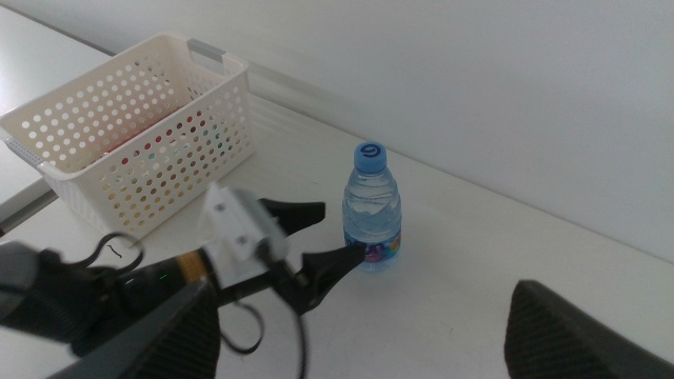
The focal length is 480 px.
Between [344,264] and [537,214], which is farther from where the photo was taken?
[537,214]

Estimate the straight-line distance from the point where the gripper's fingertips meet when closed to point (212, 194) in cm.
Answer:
29.6

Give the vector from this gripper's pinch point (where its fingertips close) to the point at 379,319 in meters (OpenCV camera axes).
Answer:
(0.040, 0.112, 0.403)

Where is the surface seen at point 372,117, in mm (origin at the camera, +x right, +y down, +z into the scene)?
(52, -105, 704)

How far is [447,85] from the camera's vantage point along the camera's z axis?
58.6 centimetres

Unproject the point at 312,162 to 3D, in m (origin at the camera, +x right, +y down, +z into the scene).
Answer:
(-0.036, -0.038, 0.696)

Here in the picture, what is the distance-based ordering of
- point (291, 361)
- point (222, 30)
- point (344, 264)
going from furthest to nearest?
point (222, 30) > point (291, 361) > point (344, 264)

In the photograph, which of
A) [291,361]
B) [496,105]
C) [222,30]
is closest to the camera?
[291,361]

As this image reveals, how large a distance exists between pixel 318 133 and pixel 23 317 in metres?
0.494

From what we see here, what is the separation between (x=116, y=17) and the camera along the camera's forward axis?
3.141 ft

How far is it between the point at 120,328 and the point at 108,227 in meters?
0.221

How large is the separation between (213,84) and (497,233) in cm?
44.4

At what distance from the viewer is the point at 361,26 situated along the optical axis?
1.984ft

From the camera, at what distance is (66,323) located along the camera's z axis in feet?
1.098

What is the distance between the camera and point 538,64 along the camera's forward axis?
0.496m

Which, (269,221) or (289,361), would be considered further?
(289,361)

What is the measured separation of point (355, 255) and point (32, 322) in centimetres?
26.0

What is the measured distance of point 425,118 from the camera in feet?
2.113

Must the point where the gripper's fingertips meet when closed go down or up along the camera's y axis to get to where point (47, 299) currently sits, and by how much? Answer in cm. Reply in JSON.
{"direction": "down", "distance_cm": 4.2}

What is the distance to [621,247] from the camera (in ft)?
1.900

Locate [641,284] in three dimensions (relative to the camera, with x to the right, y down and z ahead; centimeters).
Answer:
(34.5, 10.9, 54.1)

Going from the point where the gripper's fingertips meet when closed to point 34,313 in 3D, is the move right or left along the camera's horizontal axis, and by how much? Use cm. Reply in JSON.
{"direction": "left", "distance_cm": 20.6}

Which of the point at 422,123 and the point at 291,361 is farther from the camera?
the point at 422,123

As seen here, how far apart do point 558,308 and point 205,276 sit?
33.7cm

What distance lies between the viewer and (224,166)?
0.674 meters

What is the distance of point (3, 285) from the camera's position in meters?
0.298

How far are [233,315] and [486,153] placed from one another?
37.2 cm
